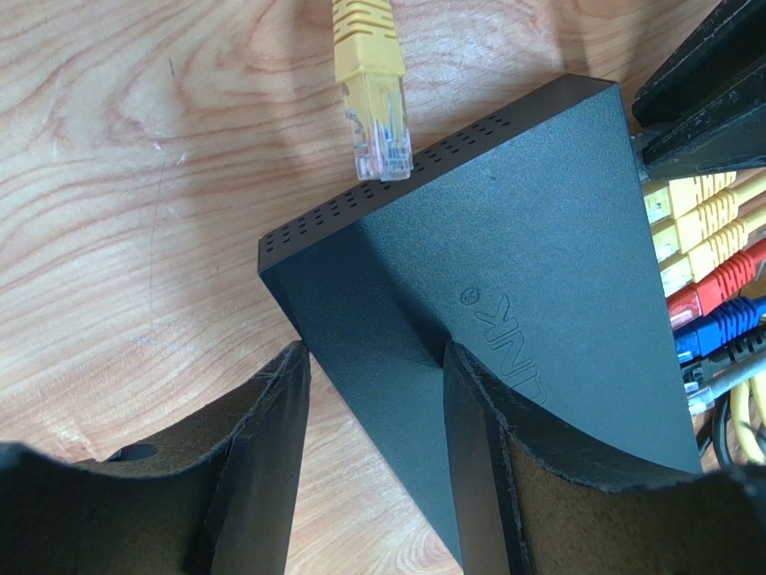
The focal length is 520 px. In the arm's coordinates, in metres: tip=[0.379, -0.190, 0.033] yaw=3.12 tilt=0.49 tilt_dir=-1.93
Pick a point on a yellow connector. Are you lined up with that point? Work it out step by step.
Yellow connector: at (369, 59)
Spot straight below the gripper: (376, 356)
Offset right in the image ≈ -0.004 m
Offset up in the image ≈ 0.078 m
Image right, in the arm's axes = (cos(yaw), sin(yaw)) = (cos(3.12), sin(3.12)) = (-1.000, 0.022)
Image up, in the arm's axes = (-sin(yaw), cos(yaw)) = (-0.022, -1.000)
Move = offset right * image right + offset up * image up = -0.004 * (-1.000, 0.022) + 0.078 * (-0.022, -1.000) = (0.002, -0.078) m
New position = tip + move = (0.379, -0.190) + (0.002, -0.078) = (0.381, -0.268) m
Distance to move = sqrt(0.002^2 + (-0.078)^2) = 0.078 m
Lined up (within 0.02 m)? 0.078 >= 0.02, so no
